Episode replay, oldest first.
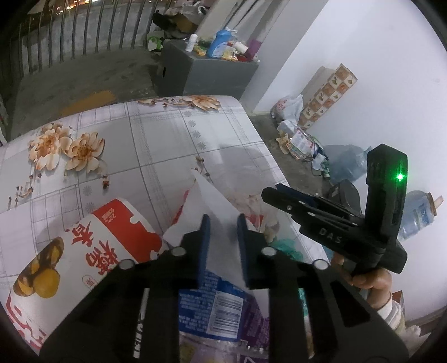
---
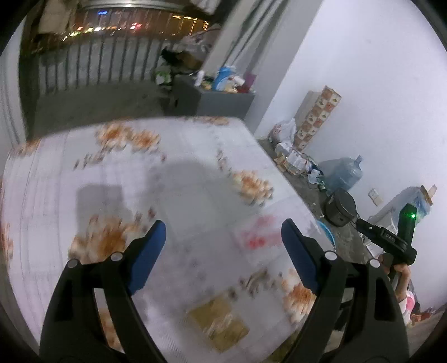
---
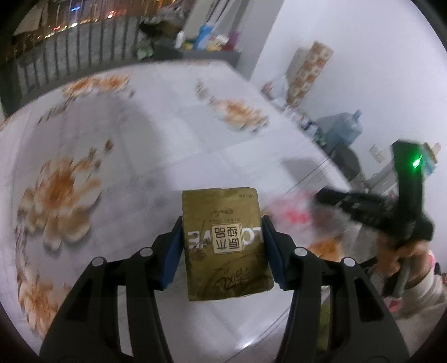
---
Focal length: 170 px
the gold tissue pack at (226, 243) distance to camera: 101 mm.
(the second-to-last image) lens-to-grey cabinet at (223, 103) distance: 1132 mm.
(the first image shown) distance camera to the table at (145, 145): 245 mm.
